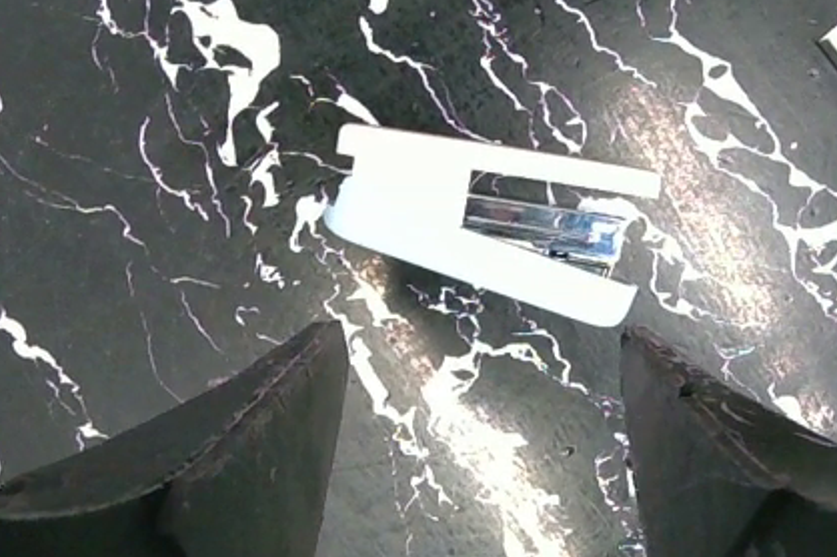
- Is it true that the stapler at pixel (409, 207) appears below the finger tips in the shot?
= No.
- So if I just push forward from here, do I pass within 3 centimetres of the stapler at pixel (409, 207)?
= No.
